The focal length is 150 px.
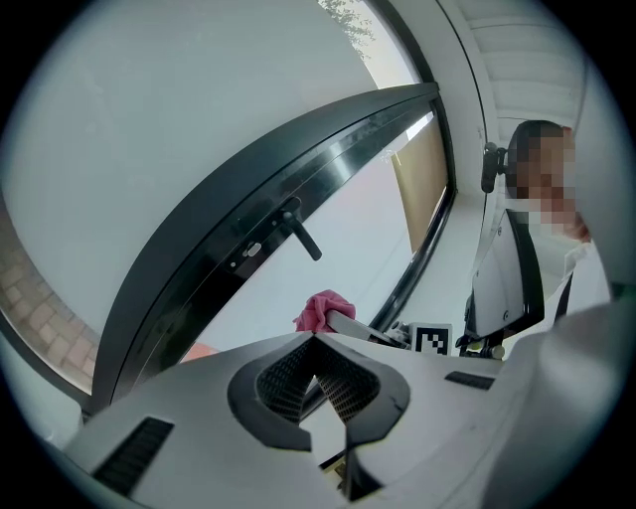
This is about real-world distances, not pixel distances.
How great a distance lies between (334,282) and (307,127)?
1.148 ft

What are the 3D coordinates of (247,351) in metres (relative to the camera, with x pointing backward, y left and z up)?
(-0.072, 0.040, -0.056)

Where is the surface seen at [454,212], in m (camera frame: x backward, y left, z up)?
(-0.700, -0.818, 0.246)

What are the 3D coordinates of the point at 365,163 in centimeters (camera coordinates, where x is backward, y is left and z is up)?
(-30.9, -10.9, 20.8)

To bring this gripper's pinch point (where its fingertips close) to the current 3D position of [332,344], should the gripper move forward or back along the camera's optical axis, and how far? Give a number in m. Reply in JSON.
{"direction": "back", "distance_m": 0.028}

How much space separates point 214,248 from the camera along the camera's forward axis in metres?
0.18

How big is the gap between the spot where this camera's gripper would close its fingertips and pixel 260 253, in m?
0.18

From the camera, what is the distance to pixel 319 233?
13.15 inches

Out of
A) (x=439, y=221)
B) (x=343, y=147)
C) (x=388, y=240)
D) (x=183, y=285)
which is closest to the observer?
(x=183, y=285)

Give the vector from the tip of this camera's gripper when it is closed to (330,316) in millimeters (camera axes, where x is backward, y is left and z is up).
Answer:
(-115, -11, -47)

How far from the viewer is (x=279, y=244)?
0.27 m

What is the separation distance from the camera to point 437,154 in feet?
1.77

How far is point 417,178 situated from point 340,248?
43.5 cm

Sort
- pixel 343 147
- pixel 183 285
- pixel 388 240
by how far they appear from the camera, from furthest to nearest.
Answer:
1. pixel 388 240
2. pixel 343 147
3. pixel 183 285

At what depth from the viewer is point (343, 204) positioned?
34.4 centimetres

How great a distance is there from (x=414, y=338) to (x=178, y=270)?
0.33 meters

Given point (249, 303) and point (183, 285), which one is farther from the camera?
point (249, 303)

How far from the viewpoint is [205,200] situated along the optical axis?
15.0 cm

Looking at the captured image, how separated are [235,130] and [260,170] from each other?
0.09 meters

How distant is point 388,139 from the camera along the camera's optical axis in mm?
321

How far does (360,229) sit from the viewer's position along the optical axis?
39.9cm

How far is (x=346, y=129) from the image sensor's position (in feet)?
0.76

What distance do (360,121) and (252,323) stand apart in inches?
18.88

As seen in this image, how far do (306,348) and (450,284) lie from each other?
0.81 metres

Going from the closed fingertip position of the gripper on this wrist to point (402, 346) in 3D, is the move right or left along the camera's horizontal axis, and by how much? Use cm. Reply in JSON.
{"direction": "right", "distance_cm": 10.6}

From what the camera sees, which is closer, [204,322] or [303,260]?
[204,322]
